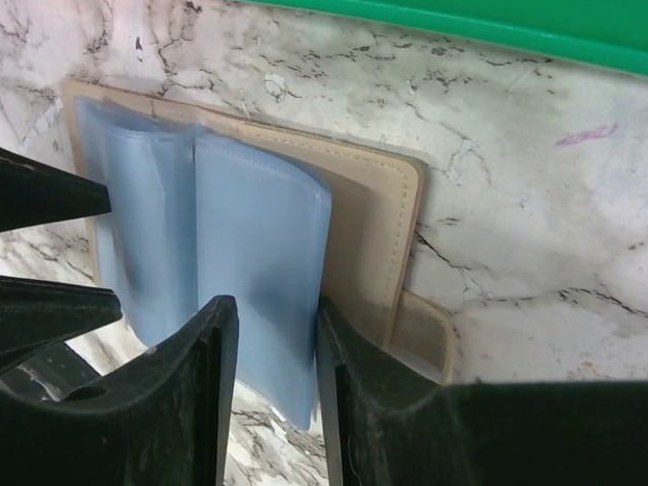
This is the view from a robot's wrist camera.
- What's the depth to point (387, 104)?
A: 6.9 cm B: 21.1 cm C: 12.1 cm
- C
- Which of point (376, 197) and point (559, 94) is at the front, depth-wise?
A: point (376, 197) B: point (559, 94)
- B
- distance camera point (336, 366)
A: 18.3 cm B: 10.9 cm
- B
